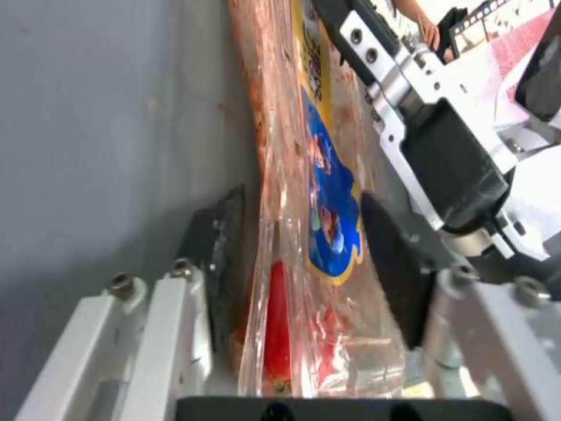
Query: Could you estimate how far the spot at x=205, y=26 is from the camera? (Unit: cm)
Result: 13.9 cm.
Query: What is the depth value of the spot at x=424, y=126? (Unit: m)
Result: 0.127 m.
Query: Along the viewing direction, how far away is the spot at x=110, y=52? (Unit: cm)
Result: 9.7 cm.
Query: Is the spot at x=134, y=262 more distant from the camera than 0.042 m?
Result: Yes.
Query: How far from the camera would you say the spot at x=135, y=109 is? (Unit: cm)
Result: 10.0 cm.
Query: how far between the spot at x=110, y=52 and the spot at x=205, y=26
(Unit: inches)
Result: 2.1 in.
